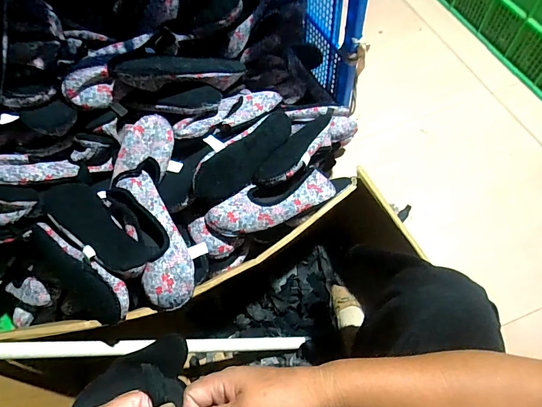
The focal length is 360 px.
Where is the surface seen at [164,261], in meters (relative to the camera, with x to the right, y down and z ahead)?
(-0.172, 0.094, 0.580)

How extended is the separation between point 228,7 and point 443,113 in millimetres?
1054

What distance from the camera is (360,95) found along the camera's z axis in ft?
5.711

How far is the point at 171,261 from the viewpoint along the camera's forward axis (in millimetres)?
581

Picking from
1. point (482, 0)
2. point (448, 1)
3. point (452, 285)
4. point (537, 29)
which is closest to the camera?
point (452, 285)

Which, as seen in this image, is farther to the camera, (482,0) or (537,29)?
(482,0)

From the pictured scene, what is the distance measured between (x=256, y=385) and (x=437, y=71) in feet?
4.834

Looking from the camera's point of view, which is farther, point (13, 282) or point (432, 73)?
point (432, 73)

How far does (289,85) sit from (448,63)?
75.3 cm

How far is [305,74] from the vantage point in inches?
39.58

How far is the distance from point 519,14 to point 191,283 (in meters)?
1.404

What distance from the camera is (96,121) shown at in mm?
719

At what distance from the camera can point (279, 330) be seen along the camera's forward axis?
79.6 cm

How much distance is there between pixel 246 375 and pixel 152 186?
17.10 inches

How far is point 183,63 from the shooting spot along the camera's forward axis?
27.75 inches

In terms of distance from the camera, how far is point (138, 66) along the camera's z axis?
663 mm

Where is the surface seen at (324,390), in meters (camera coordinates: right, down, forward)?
(0.046, 0.160, 0.308)

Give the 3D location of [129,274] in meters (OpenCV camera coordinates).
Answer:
(-0.223, 0.111, 0.569)

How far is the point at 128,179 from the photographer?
2.118 feet

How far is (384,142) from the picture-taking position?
1733 millimetres

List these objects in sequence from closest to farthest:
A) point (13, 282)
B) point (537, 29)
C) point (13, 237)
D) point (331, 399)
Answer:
point (331, 399) < point (13, 237) < point (13, 282) < point (537, 29)

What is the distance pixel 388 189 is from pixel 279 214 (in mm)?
1201
